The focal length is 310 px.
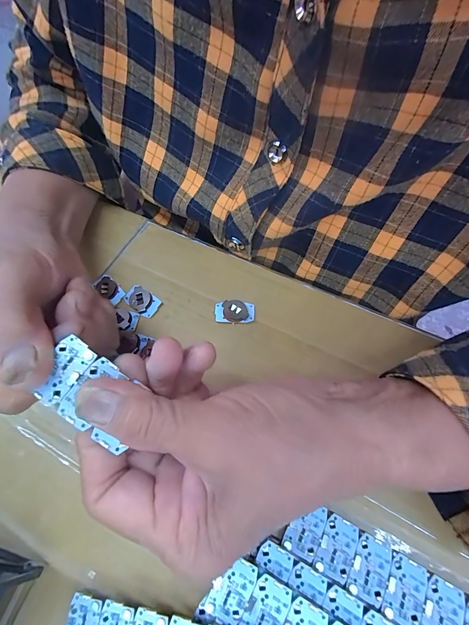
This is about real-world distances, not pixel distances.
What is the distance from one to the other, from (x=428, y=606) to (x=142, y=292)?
9.87 inches

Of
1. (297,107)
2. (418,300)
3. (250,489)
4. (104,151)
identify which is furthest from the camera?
(104,151)

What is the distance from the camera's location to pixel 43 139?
0.244m

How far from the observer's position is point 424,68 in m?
0.140

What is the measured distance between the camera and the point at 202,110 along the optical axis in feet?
0.685

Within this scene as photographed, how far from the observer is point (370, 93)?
0.512ft

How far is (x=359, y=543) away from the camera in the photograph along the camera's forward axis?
0.169 meters

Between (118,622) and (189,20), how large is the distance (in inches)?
12.58

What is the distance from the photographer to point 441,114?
0.144 metres

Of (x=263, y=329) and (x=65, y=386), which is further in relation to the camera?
(x=263, y=329)

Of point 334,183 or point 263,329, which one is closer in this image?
point 334,183

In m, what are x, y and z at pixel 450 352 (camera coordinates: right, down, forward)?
(0.112, 0.021, 0.161)

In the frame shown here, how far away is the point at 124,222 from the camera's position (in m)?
0.287

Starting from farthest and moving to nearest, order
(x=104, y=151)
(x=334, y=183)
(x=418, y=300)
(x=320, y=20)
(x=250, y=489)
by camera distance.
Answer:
(x=104, y=151), (x=418, y=300), (x=334, y=183), (x=320, y=20), (x=250, y=489)

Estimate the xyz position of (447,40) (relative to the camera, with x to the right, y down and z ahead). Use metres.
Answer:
(0.088, -0.113, 0.130)

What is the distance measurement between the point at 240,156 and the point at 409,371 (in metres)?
0.177

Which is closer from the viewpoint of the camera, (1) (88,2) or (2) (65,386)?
(2) (65,386)

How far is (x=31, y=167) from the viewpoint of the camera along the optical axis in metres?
0.233

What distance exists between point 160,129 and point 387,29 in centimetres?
16.5

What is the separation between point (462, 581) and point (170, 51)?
34.1 cm

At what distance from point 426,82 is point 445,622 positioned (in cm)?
26.0

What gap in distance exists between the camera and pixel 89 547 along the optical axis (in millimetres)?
175

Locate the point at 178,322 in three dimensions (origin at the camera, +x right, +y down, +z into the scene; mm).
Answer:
(-43, 8, 240)
